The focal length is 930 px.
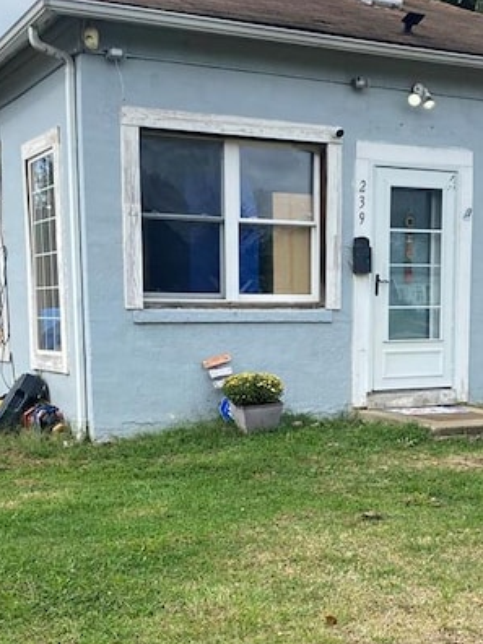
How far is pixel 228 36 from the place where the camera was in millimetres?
7768

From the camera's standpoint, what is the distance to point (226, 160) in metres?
7.94

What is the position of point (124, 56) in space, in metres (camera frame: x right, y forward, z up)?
(-0.88, 7.44, 1.99)

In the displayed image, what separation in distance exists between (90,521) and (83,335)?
8.59 feet

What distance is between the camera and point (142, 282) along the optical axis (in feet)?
24.8

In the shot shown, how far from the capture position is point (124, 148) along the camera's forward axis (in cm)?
746

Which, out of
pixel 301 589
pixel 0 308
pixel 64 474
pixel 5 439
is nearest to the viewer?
pixel 301 589

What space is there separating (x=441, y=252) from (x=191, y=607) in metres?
5.94

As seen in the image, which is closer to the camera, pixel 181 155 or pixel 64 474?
pixel 64 474

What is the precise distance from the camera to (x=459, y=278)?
8.74 metres

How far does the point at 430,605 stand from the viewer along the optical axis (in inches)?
134

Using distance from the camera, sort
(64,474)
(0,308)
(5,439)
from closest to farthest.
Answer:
(64,474) < (5,439) < (0,308)

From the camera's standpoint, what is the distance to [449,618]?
10.7 ft

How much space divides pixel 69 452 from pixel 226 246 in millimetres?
2186

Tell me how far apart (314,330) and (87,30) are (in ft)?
9.70

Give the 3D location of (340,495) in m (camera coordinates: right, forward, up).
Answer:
(0.59, 5.45, -1.04)

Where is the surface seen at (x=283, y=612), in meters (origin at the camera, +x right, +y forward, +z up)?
(0.16, 3.38, -1.09)

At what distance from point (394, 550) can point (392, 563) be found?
8.3 inches

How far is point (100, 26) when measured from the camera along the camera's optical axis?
7312mm

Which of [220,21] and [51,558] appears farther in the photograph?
[220,21]

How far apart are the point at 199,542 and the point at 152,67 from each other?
14.4 feet

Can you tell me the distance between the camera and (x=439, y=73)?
8713 millimetres
